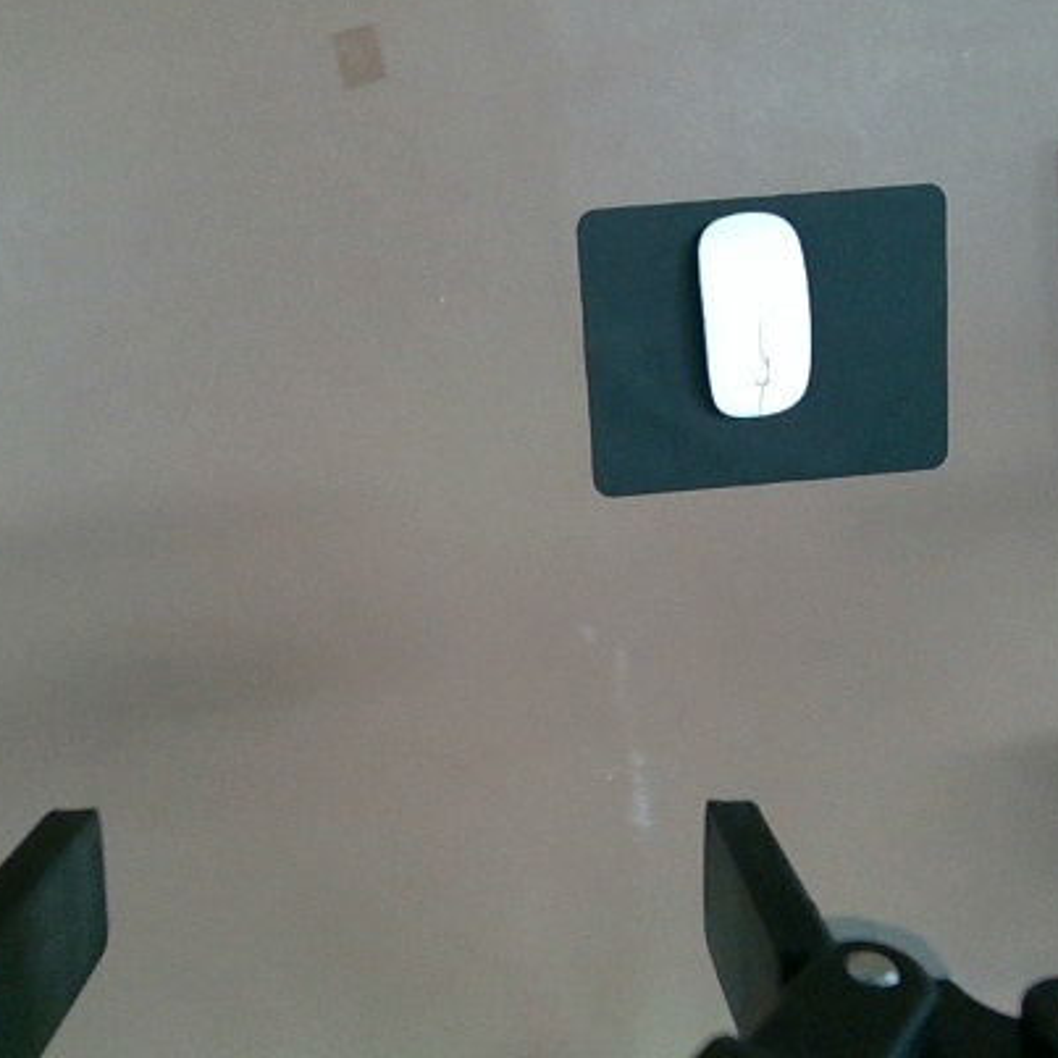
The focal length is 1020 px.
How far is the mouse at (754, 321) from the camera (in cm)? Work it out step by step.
Real size ~ 11.2 cm
Endpoints: (754, 213), (754, 416)
Size in the image = 416 - 213 = 203 px
Distance = focal length * real size / size in the image = 1020 * 11.2 / 203 = 56.3 cm
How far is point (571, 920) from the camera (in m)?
0.634
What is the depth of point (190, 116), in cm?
54.7
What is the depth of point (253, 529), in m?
0.588
